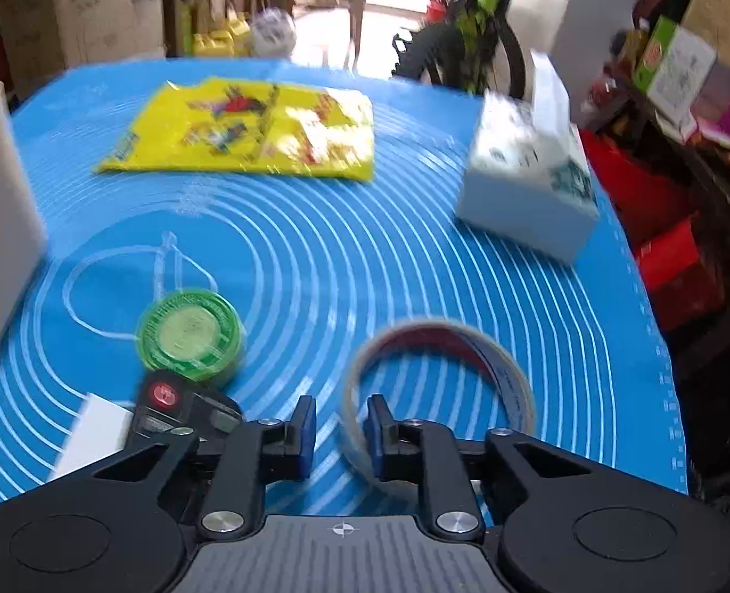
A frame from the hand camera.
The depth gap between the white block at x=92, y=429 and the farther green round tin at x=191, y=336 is 3.8 cm.
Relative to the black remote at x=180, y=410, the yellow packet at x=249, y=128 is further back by 15.7 cm.
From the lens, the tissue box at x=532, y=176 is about 22.0 cm away.
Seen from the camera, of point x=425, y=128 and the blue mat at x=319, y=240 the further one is point x=425, y=128.
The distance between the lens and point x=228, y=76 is 36.0 cm.
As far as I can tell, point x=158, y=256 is 21.0 cm from the camera.
